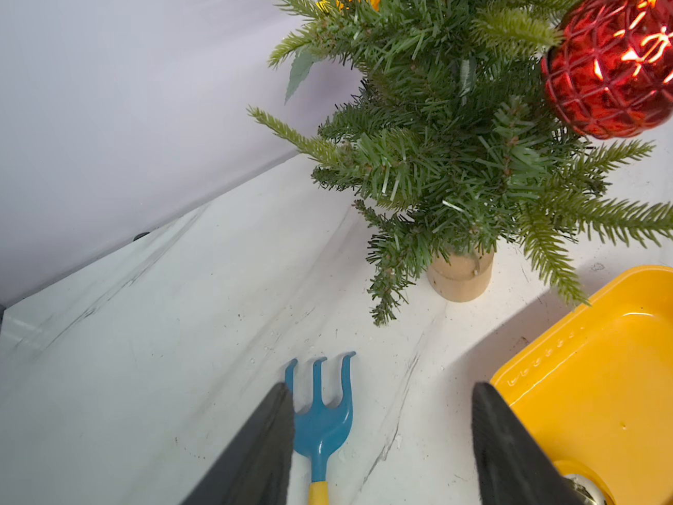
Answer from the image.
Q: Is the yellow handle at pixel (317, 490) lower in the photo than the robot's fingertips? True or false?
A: true
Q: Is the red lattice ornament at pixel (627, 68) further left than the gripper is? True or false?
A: false
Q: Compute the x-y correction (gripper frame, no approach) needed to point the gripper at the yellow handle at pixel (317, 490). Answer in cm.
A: 6.0 cm to the left, then 25.3 cm down
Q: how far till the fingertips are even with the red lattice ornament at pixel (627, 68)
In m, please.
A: 0.065 m
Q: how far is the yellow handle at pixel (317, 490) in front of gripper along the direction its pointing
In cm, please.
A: 10.1 cm
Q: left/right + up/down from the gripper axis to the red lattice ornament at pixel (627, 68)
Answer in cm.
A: 8.3 cm to the right, then 7.3 cm up
